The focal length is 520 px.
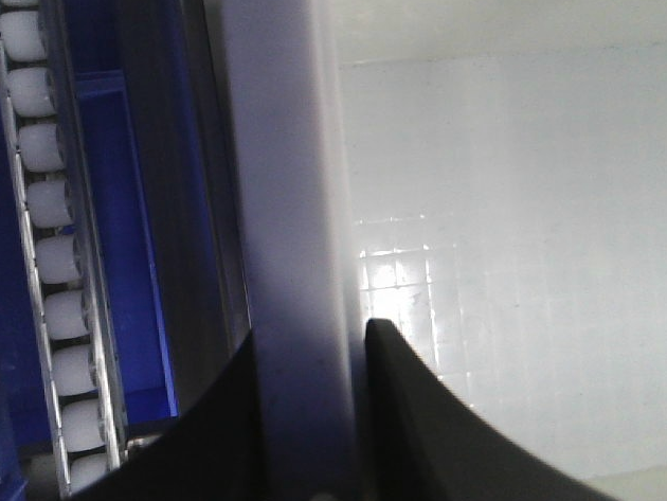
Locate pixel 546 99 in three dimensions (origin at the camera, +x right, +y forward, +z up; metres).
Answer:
(0.127, 0.311, 0.090)

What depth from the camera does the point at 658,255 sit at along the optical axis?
1.059ft

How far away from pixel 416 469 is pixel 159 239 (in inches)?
10.93

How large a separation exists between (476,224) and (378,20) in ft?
0.43

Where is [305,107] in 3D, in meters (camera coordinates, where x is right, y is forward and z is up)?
(-0.005, 0.092, 0.025)

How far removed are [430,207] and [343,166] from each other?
0.21 m

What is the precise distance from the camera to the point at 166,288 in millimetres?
318

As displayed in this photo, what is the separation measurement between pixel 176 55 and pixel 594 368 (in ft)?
1.01

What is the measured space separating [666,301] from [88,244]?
0.35m

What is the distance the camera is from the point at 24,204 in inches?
12.46

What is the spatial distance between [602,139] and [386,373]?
0.933 ft

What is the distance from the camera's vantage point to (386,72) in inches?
11.82

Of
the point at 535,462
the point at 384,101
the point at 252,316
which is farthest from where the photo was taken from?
the point at 384,101

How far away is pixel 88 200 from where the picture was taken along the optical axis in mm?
323

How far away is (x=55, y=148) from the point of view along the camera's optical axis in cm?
31.8

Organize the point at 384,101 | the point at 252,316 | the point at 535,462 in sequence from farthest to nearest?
the point at 384,101 > the point at 252,316 > the point at 535,462

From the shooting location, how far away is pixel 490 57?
1.009 ft

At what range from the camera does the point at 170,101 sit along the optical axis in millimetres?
313

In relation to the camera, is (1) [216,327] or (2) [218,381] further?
(1) [216,327]

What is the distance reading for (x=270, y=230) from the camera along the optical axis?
91mm

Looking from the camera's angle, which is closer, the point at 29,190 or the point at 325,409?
the point at 325,409

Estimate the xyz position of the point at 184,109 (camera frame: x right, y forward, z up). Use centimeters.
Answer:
(-9.0, 31.0, 8.5)

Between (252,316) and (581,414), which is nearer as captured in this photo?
(252,316)
